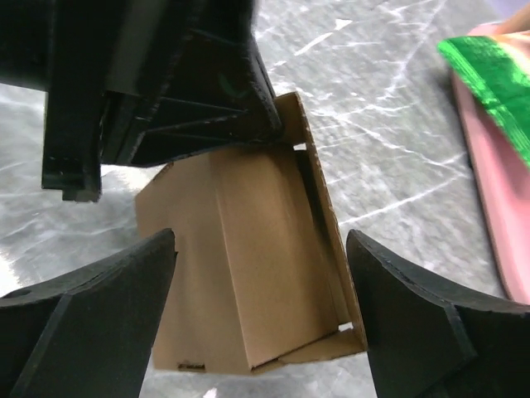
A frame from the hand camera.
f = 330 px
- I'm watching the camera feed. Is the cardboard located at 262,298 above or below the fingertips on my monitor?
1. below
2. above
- 1
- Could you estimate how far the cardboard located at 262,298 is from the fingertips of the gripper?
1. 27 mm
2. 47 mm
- 1
